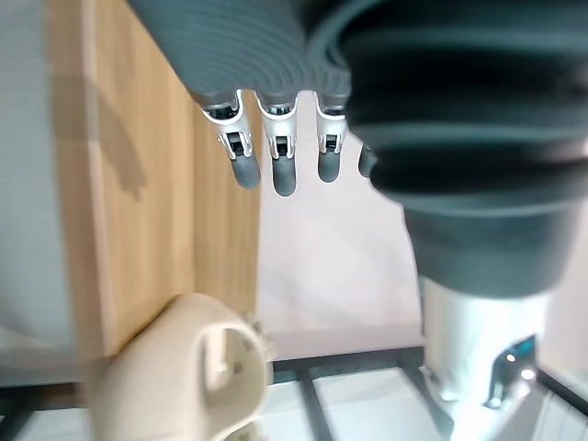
Query: Work out how far pixel <455, 414> is from the camera's viewpoint. (Unit: cm) Round it. Just the number.
Result: 11
Query: Need to know the nearer one: pixel <547, 173> or pixel <152, 141>.
Result: pixel <547, 173>
Query: What depth would a depth sensor at the camera report for pixel <91, 258>? (Unit: cm) Round it. Just the number.
Result: 14
Query: I need the depth offset of pixel <215, 99> relative to pixel <470, 254>, please. (Unit: cm) Round it. Just the number.
Result: 2
